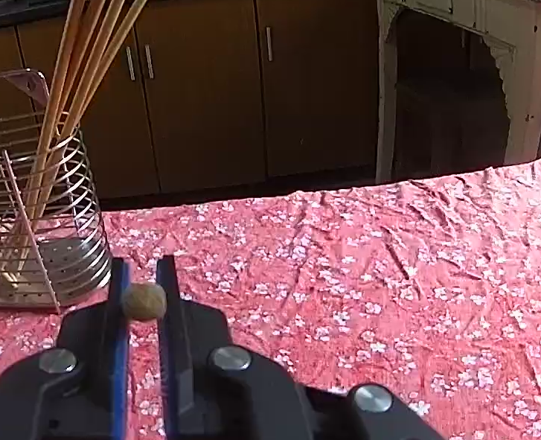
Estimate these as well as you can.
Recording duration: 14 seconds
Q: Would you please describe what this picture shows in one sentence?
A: A dark gripper is above a table covered with a pinkish-red floral cloth, with a metal wire container of thin wooden sticks on the left and brown cabinets in the background.
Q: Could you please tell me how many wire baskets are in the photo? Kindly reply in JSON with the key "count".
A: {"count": 1}
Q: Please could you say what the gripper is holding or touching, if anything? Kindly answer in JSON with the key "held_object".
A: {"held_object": "small round tan object"}
Q: What distance separates the red flowered cloth near (x=443, y=307) from the camera (inches)?
A: ~13 in
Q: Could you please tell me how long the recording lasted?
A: The recording lasted 14 seconds.
